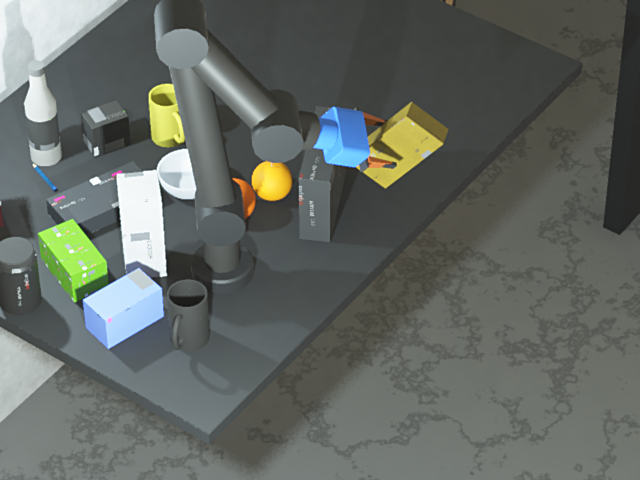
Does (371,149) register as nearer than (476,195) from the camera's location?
Yes

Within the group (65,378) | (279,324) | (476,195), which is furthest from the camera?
(476,195)

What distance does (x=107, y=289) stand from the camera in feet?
14.176

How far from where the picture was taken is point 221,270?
4.401m

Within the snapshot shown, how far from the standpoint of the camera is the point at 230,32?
16.270 feet

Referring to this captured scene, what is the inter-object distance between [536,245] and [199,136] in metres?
1.782

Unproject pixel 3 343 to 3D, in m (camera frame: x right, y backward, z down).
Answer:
(-0.694, -5.254, 0.227)

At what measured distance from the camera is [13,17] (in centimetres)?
477.1

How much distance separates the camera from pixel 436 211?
4.586 metres

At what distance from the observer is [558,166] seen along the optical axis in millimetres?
5984

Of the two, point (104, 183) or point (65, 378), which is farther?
point (65, 378)

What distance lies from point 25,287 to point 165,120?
513 mm

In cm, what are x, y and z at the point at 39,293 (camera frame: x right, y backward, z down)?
(-51.2, -437.4, 9.8)

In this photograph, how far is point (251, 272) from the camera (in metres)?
4.426

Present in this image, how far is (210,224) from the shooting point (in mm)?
4298

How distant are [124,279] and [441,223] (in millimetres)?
1638

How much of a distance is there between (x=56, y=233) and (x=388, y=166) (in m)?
0.649
